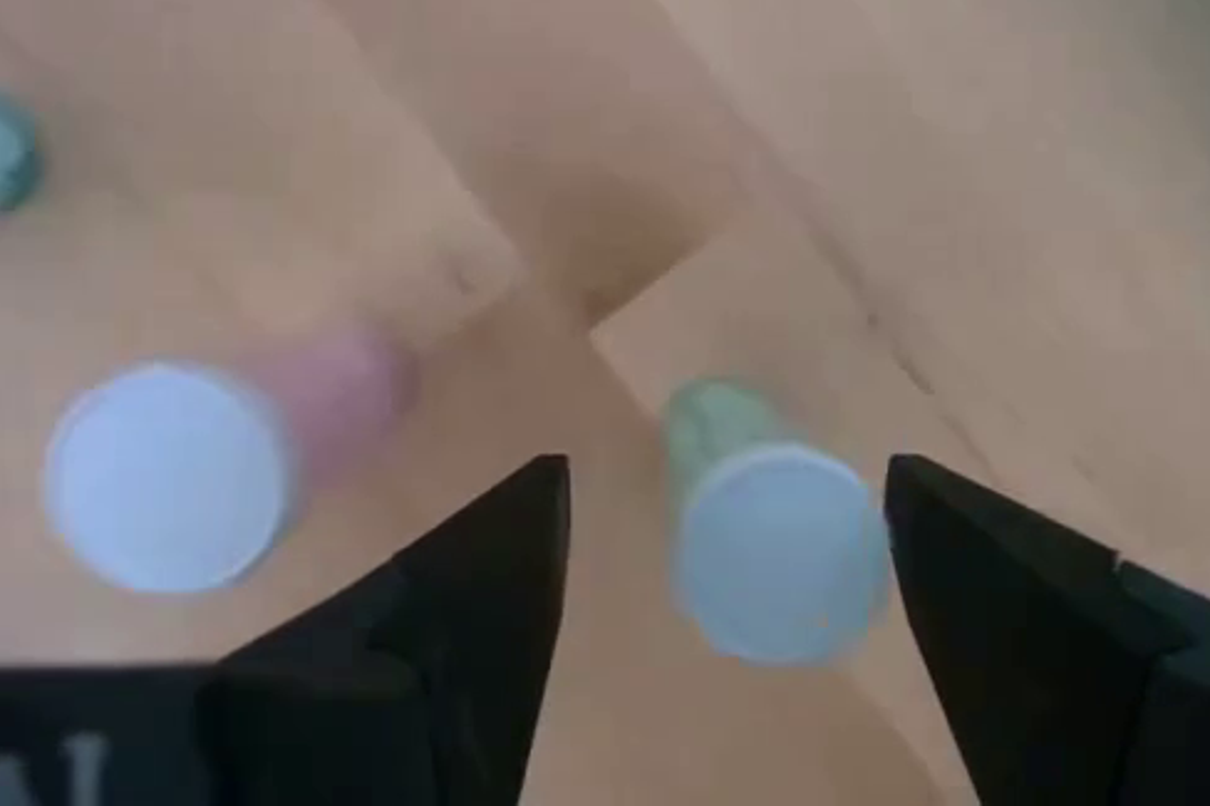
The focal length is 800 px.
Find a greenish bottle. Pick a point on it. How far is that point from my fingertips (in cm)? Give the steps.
Where the fingertips would meet: at (746, 498), depth ≈ 10.9 cm
Greenish bottle: at (774, 556), depth ≈ 9.0 cm
Ahead = object depth - fingertip depth = 9.0 - 10.9 = -1.9 cm
Right of the fingertips ≈ 0.1 cm
Down from the fingertips ≈ 0.3 cm
Distance = √(ahead² + right² + down²) = √((-1.9)² + 0.1² + 0.3²) = 1.9 cm
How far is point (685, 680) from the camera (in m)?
0.16
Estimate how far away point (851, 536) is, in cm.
8.9
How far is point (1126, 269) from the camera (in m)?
0.15
